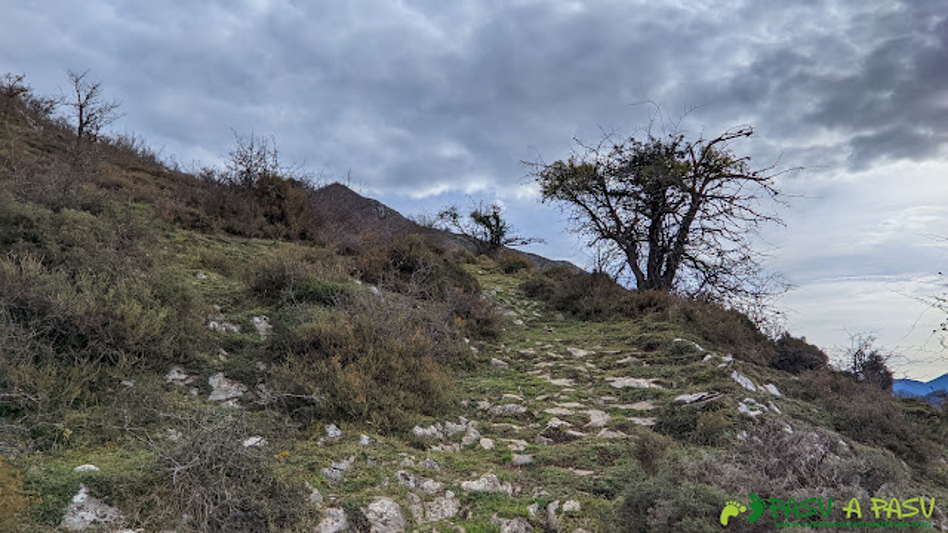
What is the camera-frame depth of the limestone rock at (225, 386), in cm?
514.1
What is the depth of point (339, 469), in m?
3.870
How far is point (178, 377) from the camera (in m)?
5.086
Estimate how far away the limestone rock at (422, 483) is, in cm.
389.3
